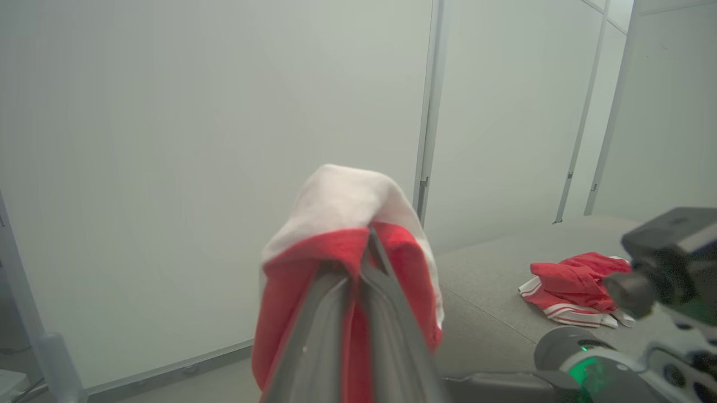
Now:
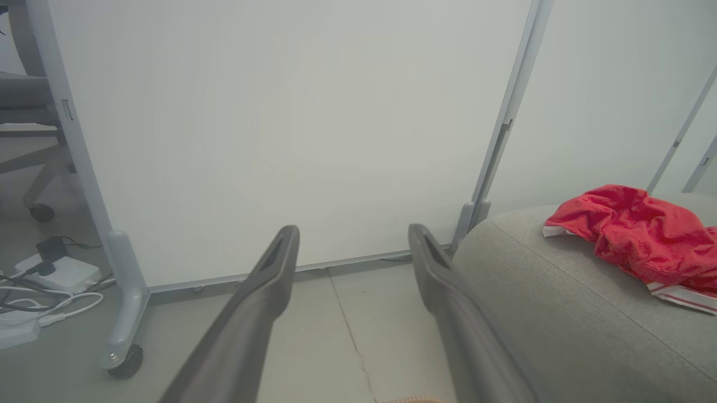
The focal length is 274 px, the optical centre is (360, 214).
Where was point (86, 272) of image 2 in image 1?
[12, 382]
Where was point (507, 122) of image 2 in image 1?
[424, 179]
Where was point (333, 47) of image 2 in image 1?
[263, 138]
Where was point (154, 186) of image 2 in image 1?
[91, 281]
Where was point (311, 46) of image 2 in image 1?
[243, 139]
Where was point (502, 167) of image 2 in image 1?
[429, 217]
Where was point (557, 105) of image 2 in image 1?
[463, 161]
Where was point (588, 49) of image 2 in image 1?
[478, 116]
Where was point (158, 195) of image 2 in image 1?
[95, 289]
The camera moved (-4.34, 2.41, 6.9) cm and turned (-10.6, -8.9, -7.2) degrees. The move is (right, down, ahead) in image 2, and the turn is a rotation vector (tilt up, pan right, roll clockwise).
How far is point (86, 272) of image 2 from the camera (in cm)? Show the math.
Match in image 1: (12, 382)
Lens distortion: too large to triangulate
Depth by eye: about 74.5 cm
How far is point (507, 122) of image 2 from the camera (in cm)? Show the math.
Match in image 1: (424, 179)
Lens distortion: small
Without the rotation = (424, 179) rotated by (10.6, 8.9, 7.2) degrees = (482, 134)
Parallax in x = 482 - 507 = -25 px
Pixels from centre = 482 - 360 = 122 px
Depth = (focal length * move right - pixels from centre * move ahead) / parallax = (274 * (-4.34) - 122 * 6.9) / (-25) = (-1189.16 - 841.8) / (-25) = -2030.96 / (-25) = 81.2 cm
